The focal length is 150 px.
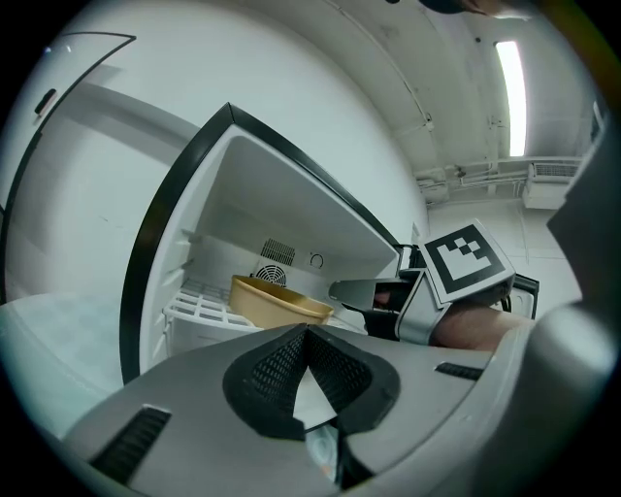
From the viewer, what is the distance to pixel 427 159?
157.7 cm

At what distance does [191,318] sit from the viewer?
12.4cm

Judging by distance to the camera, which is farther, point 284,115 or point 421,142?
point 421,142

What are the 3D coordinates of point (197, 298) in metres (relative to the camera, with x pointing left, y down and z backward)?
(0.167, 0.073, -0.178)

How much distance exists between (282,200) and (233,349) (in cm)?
19.6

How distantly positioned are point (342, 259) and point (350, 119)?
1.237m

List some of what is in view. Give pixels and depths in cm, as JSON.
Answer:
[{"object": "container", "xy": [277, 304], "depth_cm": 17.4}]

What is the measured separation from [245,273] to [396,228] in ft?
5.077

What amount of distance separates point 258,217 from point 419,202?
2.659 metres

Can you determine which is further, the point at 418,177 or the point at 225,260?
the point at 418,177

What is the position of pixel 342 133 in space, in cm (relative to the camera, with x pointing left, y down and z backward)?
(-22.4, -83.6, -89.1)

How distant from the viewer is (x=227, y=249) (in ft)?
0.959

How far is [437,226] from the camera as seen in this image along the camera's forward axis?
220.7 cm

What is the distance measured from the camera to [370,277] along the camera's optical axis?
1.110 ft

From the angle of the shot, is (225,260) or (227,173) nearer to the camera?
(227,173)

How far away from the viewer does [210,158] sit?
0.337 feet

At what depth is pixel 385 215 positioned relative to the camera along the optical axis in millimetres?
1262

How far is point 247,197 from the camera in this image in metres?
0.227
